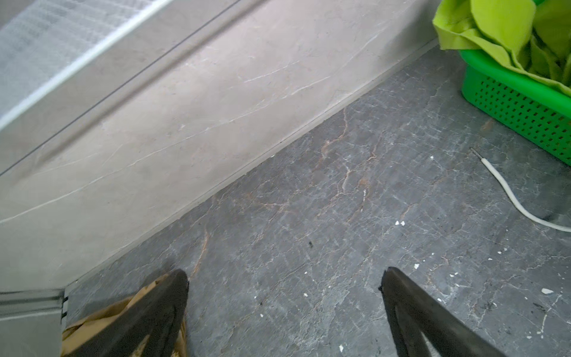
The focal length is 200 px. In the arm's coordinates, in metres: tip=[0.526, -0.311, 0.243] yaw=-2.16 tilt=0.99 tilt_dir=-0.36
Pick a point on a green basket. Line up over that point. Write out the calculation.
Green basket: at (516, 108)
Where the gripper would land: (334, 284)
Offset right in the picture ~ 0.252 m
Offset up in the picture ~ 0.179 m
Picture right, in the arm's axes = (cos(yaw), sin(yaw)) = (cos(-2.16), sin(-2.16)) = (-0.556, -0.831)
Picture up, in the arm's axes = (-sin(yaw), cos(yaw)) = (0.831, -0.556)
Move = offset right * picture right + offset up * picture up = 0.252 * (-0.556, -0.831) + 0.179 * (0.831, -0.556) = (0.009, -0.309) m
Target = tip + move = (0.526, -0.311) + (0.009, -0.309) = (0.535, -0.620) m
Distance to move = sqrt(0.009**2 + (-0.309)**2) = 0.309 m
Lined up to begin with (within 0.02 m)? 0.309 >= 0.02, so no
